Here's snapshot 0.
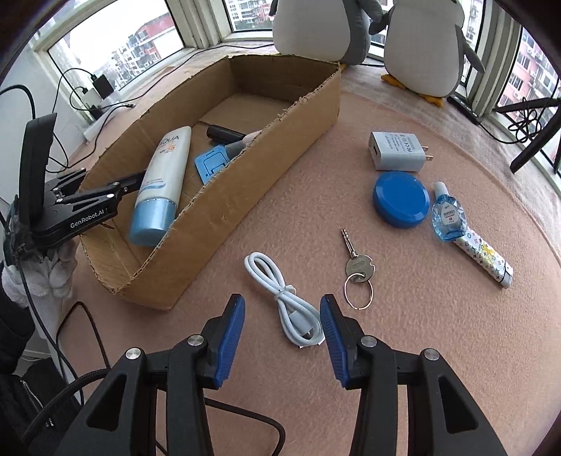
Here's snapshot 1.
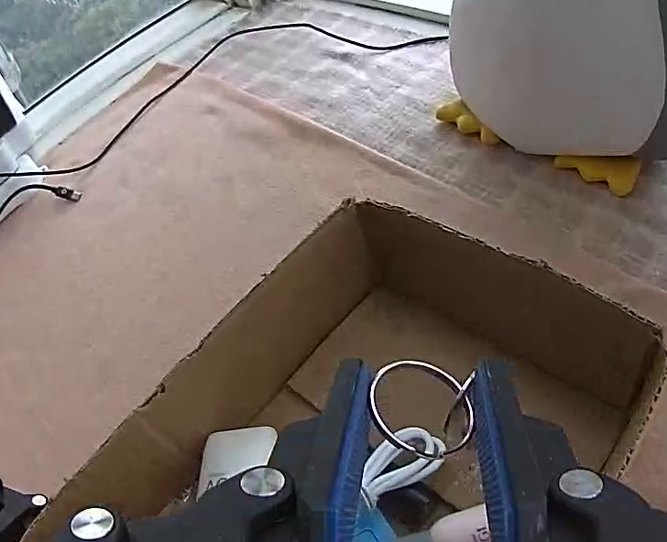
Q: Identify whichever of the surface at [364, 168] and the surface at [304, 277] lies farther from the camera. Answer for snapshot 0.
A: surface at [364, 168]
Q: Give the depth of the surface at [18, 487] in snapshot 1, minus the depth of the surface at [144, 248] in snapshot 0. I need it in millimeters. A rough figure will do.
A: 121
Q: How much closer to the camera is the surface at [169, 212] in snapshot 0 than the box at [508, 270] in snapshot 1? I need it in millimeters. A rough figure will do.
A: 78
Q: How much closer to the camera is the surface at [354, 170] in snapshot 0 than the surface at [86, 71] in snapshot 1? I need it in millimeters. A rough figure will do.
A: 393
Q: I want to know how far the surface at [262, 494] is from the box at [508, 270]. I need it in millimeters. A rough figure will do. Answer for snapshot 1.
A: 176
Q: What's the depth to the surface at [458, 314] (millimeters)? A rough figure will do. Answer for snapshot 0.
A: 119
